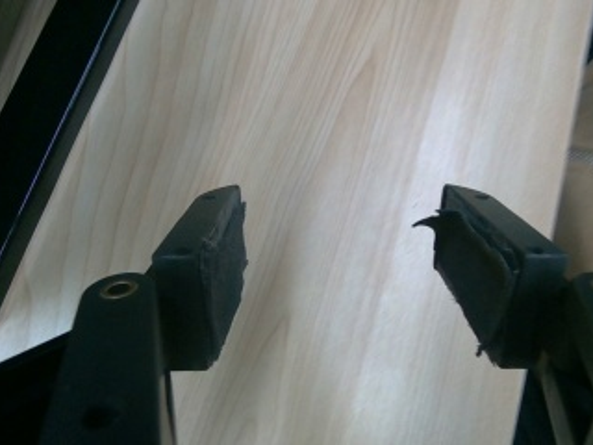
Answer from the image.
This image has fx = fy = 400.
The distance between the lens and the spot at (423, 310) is 20.0 centimeters.
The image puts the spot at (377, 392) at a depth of 19.2 centimeters.
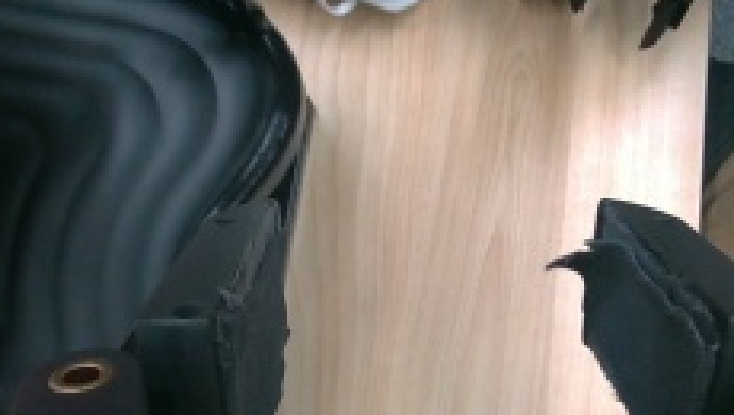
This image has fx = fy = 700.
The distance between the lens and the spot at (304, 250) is 43.5 centimeters.
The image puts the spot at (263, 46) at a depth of 35.5 centimeters.
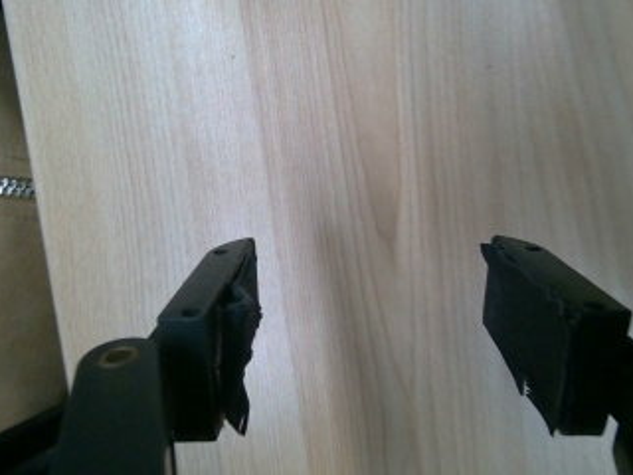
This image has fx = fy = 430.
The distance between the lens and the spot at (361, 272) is 14.7 centimeters.
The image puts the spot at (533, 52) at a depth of 14.0 centimeters.
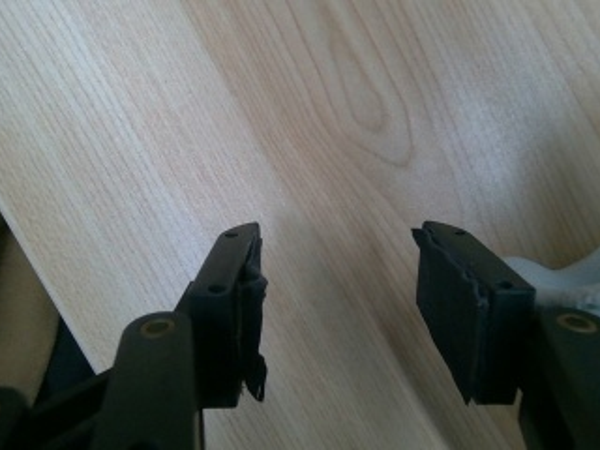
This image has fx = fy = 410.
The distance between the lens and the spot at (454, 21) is 12.2 centimeters.
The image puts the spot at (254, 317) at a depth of 8.1 centimeters.
